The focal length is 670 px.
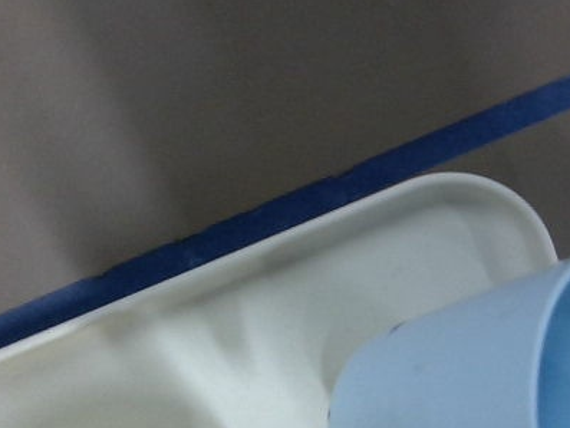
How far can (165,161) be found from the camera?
0.648 feet

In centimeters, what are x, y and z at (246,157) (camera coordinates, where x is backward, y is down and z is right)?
(-19.8, -1.7, -1.1)

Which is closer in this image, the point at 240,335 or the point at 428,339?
the point at 428,339

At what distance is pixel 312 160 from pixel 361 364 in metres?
0.062

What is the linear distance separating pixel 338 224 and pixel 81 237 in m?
0.075

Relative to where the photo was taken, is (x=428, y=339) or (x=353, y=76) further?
(x=353, y=76)

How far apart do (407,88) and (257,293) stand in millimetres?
76

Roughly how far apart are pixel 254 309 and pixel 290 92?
6.6cm

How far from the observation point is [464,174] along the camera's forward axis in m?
0.192

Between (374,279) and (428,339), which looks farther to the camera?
(374,279)

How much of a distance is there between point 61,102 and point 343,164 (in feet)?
0.267

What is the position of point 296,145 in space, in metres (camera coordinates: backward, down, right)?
(-0.198, -0.020, 0.004)

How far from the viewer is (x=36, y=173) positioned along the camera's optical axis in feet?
0.648

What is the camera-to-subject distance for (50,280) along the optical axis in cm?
20.3

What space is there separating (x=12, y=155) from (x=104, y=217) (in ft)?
0.098

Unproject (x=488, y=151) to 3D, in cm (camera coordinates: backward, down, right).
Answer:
(-19.9, -1.9, 6.2)

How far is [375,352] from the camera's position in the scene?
0.194 meters

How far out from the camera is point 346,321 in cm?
20.4

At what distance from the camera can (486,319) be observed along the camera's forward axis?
0.499ft

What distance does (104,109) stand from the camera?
7.67 inches

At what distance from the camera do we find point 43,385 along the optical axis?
0.206 m
